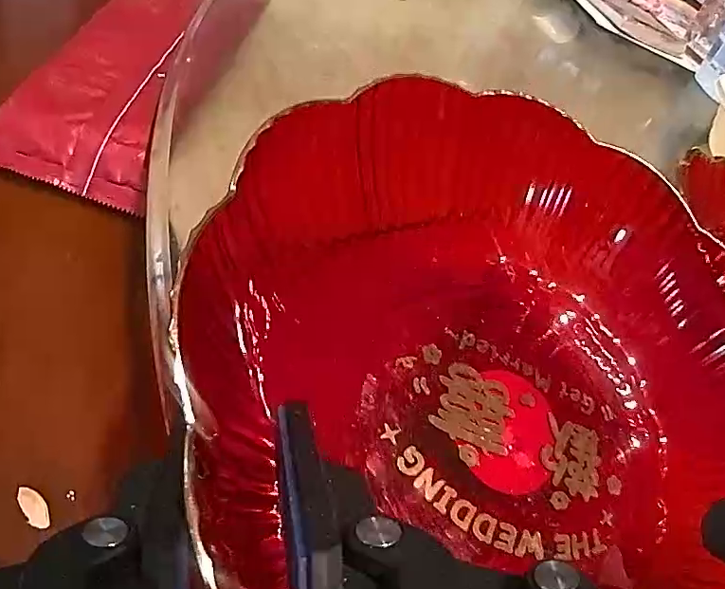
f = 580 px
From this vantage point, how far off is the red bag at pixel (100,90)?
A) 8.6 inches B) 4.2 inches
A) 8.6 inches
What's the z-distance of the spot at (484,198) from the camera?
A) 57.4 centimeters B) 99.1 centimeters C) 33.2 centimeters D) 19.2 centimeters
D) 19.2 centimeters
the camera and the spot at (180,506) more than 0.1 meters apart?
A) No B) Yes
A) No
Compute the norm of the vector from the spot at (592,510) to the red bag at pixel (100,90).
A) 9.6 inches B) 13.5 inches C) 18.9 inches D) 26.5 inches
A) 9.6 inches
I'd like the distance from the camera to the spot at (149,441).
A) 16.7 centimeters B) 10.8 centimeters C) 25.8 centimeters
A) 16.7 centimeters
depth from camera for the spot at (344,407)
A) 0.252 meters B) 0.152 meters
B) 0.152 meters
